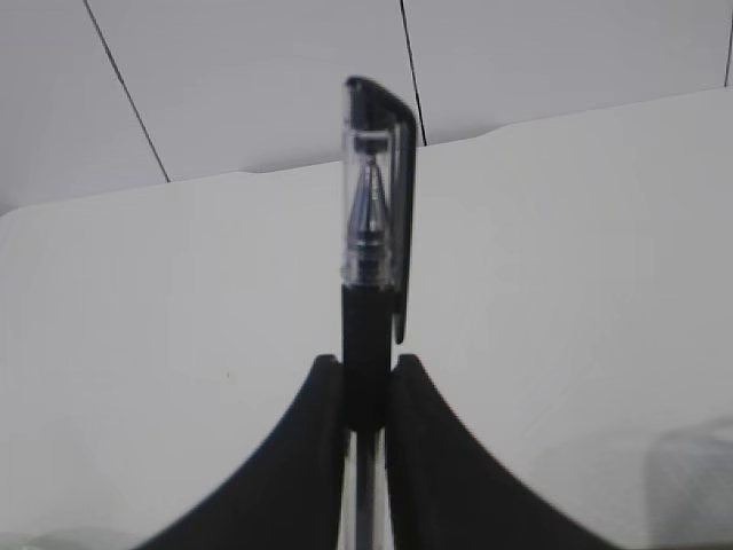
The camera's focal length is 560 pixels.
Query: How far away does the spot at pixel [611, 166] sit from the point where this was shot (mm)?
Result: Somewhere near 628 mm.
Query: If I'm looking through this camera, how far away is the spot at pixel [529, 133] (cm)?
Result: About 74.0 cm from the camera.
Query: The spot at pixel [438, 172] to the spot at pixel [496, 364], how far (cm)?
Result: Roughly 33.8 cm.
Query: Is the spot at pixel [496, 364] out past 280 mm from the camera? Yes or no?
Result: Yes
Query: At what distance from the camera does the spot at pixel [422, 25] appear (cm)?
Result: Maybe 71.1 cm.
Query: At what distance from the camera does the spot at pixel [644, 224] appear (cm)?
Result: 52.9 cm, roughly.
